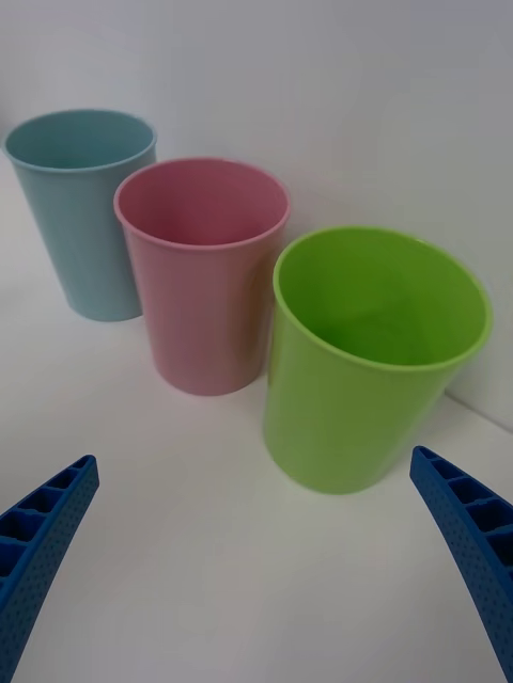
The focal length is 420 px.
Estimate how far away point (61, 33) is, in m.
0.651
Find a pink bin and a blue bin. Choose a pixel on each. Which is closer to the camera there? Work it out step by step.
Pink bin: pixel (203, 278), depth ≈ 37.7 cm
Blue bin: pixel (87, 213), depth ≈ 45.6 cm
Compare the depths: 37.7 < 45.6
Closer: pink bin
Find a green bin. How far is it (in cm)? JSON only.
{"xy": [363, 363], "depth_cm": 26.7}
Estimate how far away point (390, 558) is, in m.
0.394
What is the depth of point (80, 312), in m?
0.573
